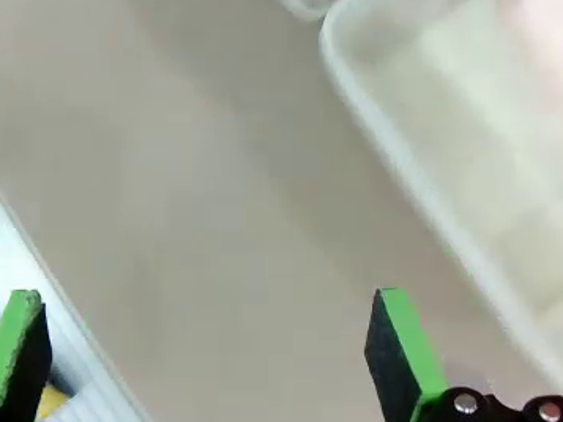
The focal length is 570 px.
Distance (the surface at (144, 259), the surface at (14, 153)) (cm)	16.2
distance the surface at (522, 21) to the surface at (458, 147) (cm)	10.8
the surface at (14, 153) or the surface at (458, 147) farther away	surface at (14, 153)
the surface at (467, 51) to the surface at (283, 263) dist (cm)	21.6
